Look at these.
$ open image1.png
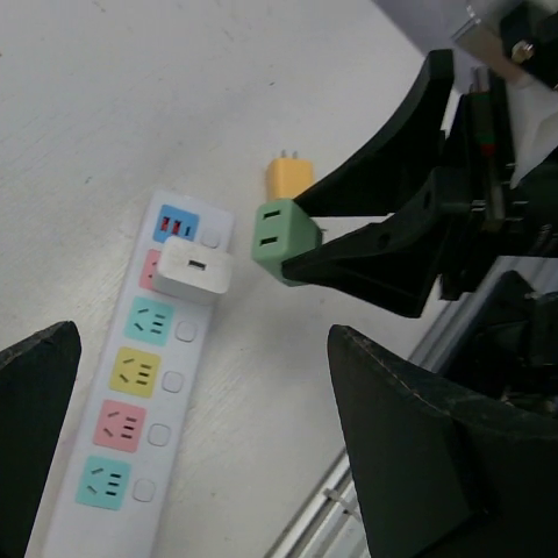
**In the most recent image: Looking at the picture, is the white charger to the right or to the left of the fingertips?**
left

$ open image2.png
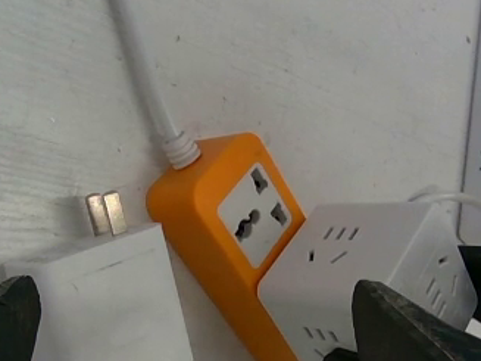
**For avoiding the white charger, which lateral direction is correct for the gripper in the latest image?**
left

